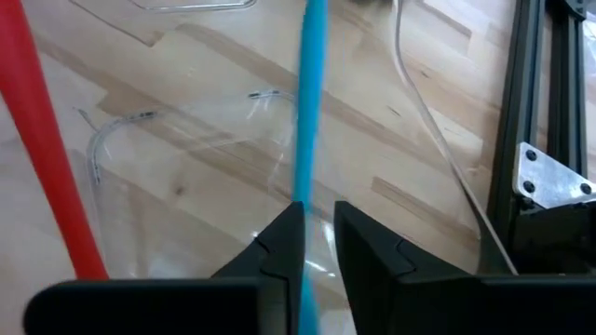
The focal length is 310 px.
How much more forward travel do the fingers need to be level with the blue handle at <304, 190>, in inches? That'd be 3.4 in.
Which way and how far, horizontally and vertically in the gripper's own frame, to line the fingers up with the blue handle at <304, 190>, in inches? You'd move 0.2 in left and 1.2 in down.
